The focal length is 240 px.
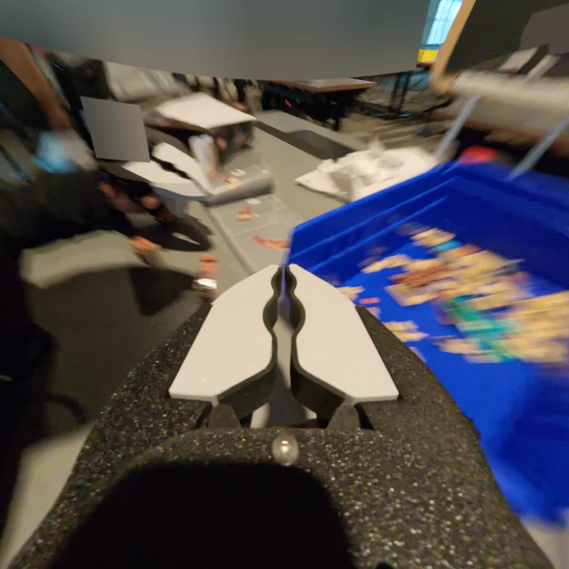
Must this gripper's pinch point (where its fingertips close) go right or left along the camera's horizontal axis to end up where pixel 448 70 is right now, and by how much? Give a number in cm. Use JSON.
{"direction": "right", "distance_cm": 29.8}

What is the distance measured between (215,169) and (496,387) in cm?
57.6

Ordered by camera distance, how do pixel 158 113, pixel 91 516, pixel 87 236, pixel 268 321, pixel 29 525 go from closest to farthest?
pixel 91 516
pixel 268 321
pixel 29 525
pixel 87 236
pixel 158 113

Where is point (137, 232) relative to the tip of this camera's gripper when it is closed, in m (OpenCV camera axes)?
(-0.224, -0.070, 0.220)

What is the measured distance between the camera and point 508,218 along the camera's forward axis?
0.957 ft

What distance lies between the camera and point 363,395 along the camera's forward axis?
0.064 metres

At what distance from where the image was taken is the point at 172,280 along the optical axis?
0.295 m

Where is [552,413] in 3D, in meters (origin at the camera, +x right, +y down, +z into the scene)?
(0.176, 0.084, 0.156)

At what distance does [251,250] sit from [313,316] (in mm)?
256

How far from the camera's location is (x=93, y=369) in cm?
21.6

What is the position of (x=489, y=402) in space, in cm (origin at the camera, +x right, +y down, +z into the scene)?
(17.3, 10.0, 20.2)

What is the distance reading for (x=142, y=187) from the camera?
0.895 ft

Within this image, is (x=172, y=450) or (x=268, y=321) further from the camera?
(x=268, y=321)

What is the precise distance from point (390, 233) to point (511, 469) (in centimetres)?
23.2

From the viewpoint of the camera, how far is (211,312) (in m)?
0.091

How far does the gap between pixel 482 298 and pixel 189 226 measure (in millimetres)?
404

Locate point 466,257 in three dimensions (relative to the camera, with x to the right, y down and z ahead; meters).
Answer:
(0.248, -0.037, 0.324)

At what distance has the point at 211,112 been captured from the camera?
20.97 inches

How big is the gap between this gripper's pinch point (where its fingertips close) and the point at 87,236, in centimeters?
36.5

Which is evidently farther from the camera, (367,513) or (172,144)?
(172,144)

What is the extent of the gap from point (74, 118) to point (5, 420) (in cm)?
29.3

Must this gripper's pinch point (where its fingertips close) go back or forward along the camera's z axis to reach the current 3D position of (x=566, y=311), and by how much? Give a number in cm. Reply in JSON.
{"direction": "forward", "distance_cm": 11.5}

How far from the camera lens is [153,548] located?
3.8cm

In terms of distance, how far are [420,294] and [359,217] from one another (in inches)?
4.74

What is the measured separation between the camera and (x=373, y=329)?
0.280ft

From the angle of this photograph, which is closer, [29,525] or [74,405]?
[29,525]

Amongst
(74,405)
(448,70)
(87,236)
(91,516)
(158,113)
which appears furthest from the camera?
(158,113)
